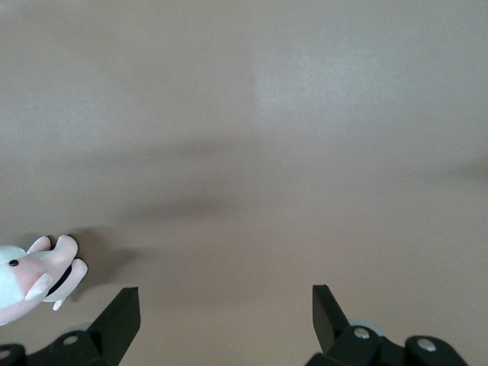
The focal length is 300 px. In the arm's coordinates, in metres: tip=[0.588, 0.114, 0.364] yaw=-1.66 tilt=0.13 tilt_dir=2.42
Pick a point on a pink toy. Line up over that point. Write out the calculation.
Pink toy: at (40, 274)
Going straight down, the gripper lands at: (253, 172)
Error right in the image ≈ -0.333 m
Error up in the image ≈ -0.142 m
Image right, in the arm's axes = (cos(yaw), sin(yaw)) = (cos(-1.66), sin(-1.66)) = (-0.089, -0.996)
Image up, in the arm's axes = (-sin(yaw), cos(yaw)) = (0.996, -0.089)
Move = error right * image right + error up * image up = -0.333 * (-0.089, -0.996) + (-0.142) * (0.996, -0.089) = (-0.112, 0.344) m
New position = tip + move = (0.588, 0.114) + (-0.112, 0.344) = (0.476, 0.458) m
Distance to move = sqrt((-0.112)^2 + 0.344^2) = 0.362 m
Lined up before the move (within 0.02 m)? 0.362 >= 0.02, so no
